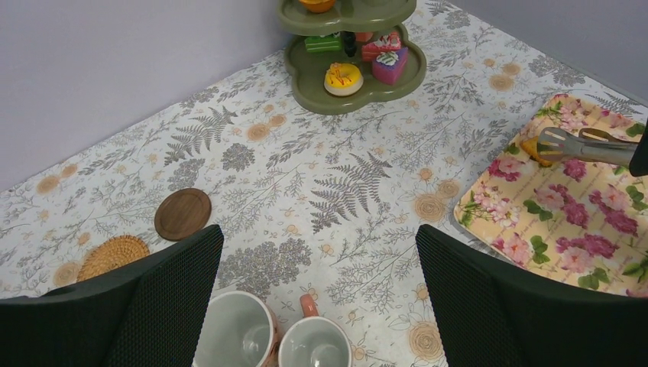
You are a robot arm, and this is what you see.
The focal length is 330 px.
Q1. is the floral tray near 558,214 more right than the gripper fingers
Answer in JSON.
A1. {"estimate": true}

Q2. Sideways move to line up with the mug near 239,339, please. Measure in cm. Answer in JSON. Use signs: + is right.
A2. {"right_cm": -9.7}

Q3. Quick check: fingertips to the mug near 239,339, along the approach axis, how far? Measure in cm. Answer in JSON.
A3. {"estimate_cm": 2.6}

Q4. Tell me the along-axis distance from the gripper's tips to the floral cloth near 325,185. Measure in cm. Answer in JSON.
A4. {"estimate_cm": 24.1}

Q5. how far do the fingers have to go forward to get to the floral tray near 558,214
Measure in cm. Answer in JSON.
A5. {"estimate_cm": 16.2}

